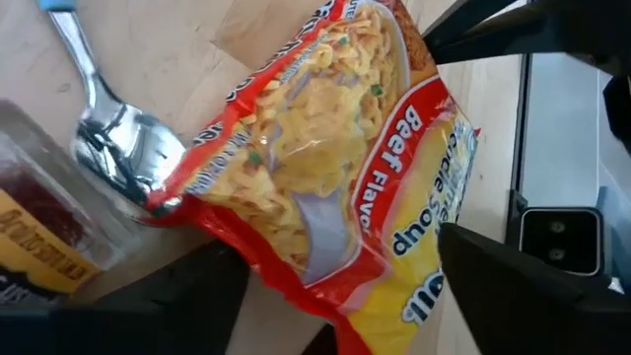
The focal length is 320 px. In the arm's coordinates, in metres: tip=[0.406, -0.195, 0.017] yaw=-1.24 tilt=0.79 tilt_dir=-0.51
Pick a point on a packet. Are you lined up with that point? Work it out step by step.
Packet: at (335, 169)
Where the gripper would land if lowered straight down: (347, 236)
Error right in the image ≈ -0.015 m
Error up in the image ≈ 0.020 m
Image right, in the arm's axes = (cos(yaw), sin(yaw)) = (cos(-1.24), sin(-1.24)) = (0.325, -0.946)
Image up, in the arm's axes = (-sin(yaw), cos(yaw)) = (0.946, 0.325)
Move = error right × image right + error up × image up = -0.015 × (0.325, -0.946) + 0.020 × (0.946, 0.325) = (0.014, 0.021) m
Target = tip + move = (0.406, -0.195) + (0.014, 0.021) = (0.420, -0.174) m
Length of the move = √(0.014² + 0.021²) = 0.025 m
Lined up (within 0.02 m)? 0.025 ≥ 0.02, so no
